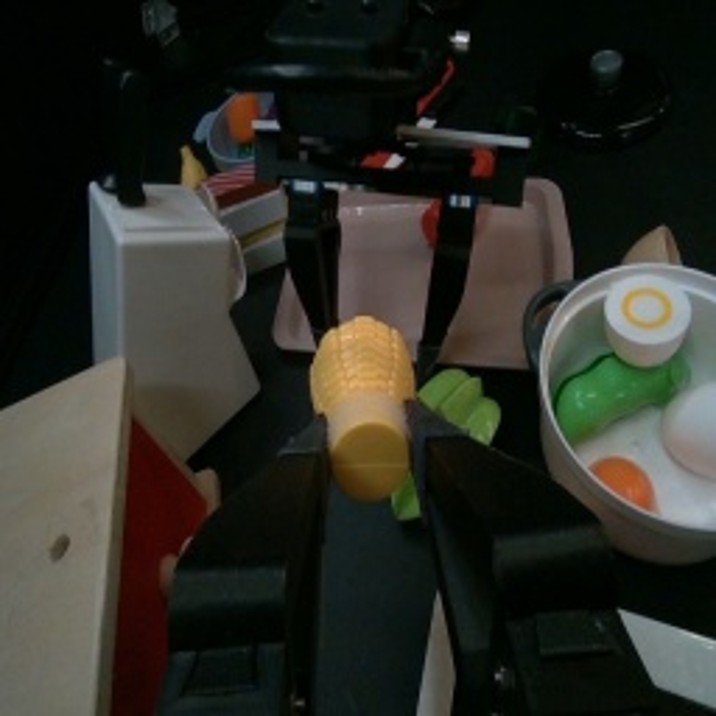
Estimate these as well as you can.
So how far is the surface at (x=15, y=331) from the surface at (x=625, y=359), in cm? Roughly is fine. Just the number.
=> 44
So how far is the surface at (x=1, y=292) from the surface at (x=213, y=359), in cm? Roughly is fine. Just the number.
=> 26
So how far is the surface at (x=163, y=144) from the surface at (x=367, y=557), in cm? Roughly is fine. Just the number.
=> 42
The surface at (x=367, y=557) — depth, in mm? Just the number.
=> 229
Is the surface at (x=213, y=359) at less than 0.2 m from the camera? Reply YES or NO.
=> NO
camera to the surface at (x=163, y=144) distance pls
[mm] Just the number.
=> 475
